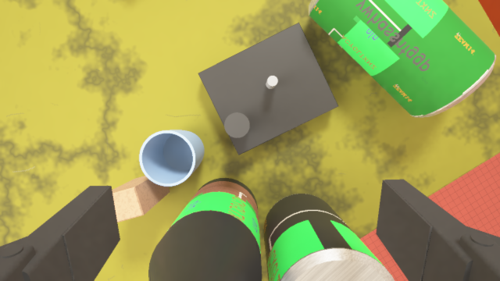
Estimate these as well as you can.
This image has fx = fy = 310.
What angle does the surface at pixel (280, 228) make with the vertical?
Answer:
0°
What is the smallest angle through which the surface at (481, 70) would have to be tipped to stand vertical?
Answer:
82°
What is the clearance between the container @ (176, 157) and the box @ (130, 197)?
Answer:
5 mm
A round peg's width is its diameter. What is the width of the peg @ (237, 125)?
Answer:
15 mm
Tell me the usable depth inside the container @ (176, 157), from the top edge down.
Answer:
47 mm
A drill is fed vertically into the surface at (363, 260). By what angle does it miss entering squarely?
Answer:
44°
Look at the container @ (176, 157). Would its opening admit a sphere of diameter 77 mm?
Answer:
no
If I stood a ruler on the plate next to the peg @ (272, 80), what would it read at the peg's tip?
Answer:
21 mm
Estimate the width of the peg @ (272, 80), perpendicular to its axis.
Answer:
8 mm
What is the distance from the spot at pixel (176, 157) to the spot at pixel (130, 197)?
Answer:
66 mm
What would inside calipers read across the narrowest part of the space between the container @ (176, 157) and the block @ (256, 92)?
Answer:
24 mm
